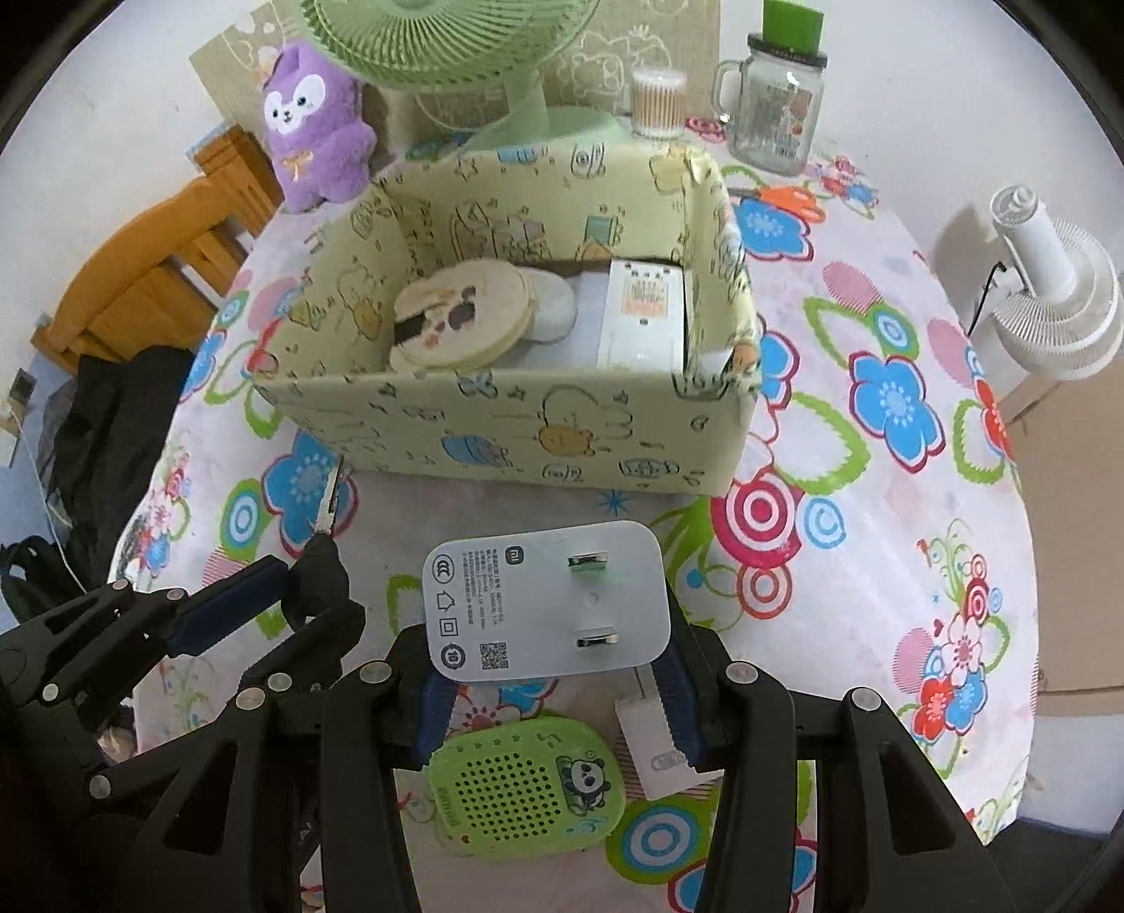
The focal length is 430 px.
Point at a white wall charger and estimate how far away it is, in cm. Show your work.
Location: (545, 605)
Endpoints: (537, 531), (555, 678)
Span in the image = sqrt((555 - 537)^2 + (678 - 531)^2) = 148 px
True span: about 2.9 cm
Depth = focal length * true span / span in the image = 430 * 2.9 / 148 = 8.4 cm
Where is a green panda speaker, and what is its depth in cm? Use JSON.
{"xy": [524, 787], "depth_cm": 16.5}
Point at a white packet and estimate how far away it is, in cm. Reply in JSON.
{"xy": [643, 317], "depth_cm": 21.8}
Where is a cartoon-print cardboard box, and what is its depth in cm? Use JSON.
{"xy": [506, 429], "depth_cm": 15.1}
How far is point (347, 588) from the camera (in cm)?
14.0
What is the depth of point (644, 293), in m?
0.225
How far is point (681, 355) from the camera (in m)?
0.208
